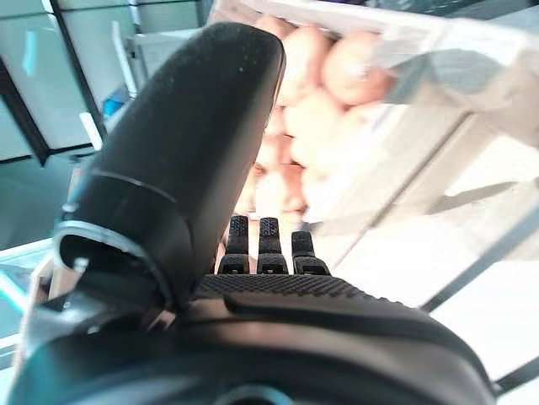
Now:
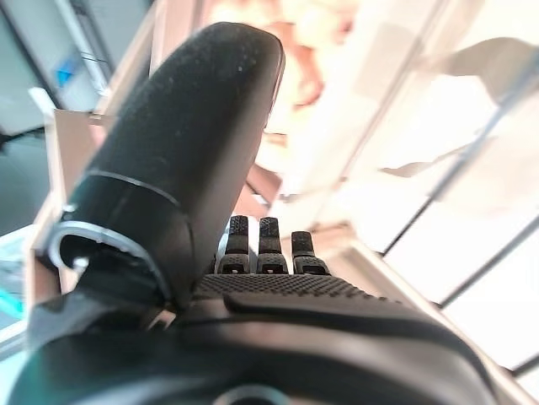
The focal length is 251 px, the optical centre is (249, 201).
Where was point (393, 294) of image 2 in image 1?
out of view
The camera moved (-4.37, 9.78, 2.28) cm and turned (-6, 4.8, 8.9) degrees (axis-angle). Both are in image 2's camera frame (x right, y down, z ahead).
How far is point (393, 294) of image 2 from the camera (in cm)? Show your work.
Match in image 1: out of view, so can't triangulate
Estimated depth: about 24.9 cm
